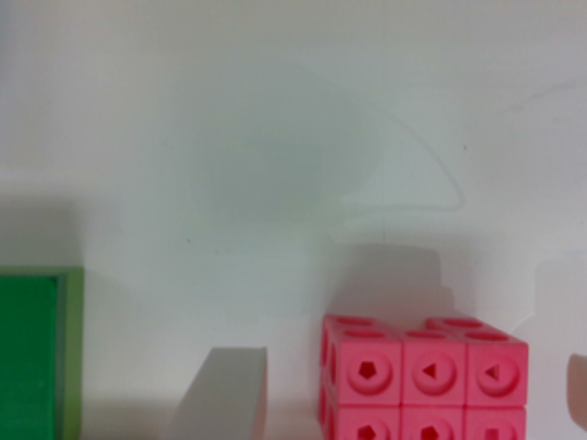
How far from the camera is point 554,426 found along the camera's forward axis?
215 mm

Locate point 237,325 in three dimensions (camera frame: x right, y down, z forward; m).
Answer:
(-0.021, 0.039, 0.205)

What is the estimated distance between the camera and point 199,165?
20.3cm

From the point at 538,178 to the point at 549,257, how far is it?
0.098 feet

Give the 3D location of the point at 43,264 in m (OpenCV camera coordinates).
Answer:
(-0.088, 0.016, 0.199)

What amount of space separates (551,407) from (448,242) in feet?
0.243

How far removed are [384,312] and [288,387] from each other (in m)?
0.045

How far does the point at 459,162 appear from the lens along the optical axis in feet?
0.691

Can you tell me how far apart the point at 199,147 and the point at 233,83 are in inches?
1.04

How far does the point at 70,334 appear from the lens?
0.609ft

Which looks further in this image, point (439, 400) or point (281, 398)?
point (281, 398)

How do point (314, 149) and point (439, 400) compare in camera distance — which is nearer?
point (439, 400)

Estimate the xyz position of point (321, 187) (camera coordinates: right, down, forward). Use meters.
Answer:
(0.010, -0.011, 0.206)

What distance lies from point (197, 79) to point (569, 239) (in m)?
0.151

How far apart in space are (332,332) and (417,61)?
104 millimetres

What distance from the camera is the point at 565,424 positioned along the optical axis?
21.5 cm

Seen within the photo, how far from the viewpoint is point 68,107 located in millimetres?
199

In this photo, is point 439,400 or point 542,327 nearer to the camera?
point 439,400

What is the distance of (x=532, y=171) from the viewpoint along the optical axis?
0.213 metres

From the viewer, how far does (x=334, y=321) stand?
19.7cm

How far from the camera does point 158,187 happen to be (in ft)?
0.662
